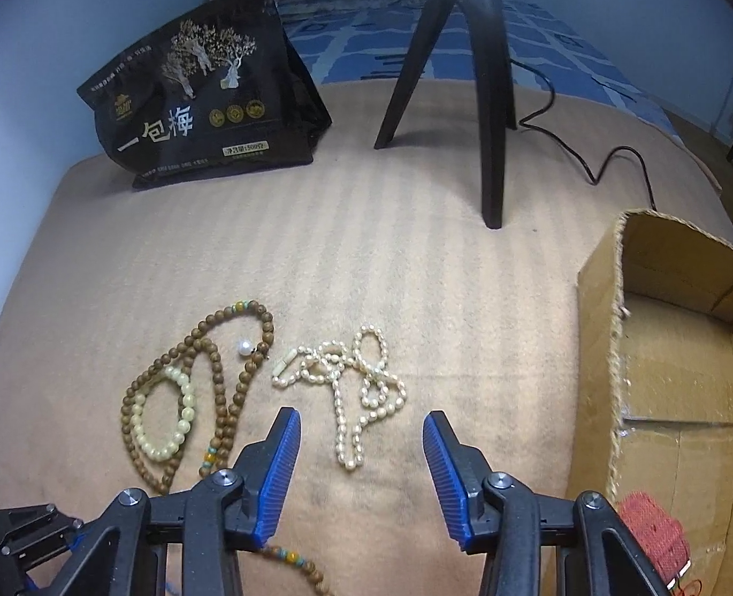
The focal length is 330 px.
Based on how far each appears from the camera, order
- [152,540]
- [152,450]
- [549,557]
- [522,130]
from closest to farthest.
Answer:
[152,540], [549,557], [152,450], [522,130]

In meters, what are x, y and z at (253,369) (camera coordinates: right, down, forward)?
(-0.061, 0.038, 0.167)

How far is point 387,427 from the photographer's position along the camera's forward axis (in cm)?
14.8

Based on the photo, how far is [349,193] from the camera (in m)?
0.230

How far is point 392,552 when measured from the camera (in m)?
0.117

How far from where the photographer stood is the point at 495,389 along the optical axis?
14.9 centimetres

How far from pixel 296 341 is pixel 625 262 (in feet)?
0.626

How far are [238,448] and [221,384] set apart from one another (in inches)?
1.47

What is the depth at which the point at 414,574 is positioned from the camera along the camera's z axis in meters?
0.110

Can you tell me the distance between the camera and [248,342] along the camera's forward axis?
0.576 feet

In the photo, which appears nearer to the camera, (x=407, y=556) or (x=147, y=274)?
(x=407, y=556)

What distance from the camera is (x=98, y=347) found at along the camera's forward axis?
0.657 feet

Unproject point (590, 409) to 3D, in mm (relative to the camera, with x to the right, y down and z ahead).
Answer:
(94, 44, 108)

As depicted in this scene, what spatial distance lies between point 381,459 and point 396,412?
0.079 ft

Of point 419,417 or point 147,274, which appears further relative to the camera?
point 147,274

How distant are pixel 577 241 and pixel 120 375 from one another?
332 mm

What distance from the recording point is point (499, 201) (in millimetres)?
196

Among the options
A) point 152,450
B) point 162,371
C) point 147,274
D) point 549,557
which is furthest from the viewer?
point 147,274

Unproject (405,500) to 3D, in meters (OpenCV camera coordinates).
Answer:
(0.019, 0.092, 0.129)

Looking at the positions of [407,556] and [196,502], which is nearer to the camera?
[196,502]

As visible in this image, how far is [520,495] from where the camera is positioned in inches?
2.52

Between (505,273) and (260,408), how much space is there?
0.516 ft

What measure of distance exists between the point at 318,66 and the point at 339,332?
0.441m
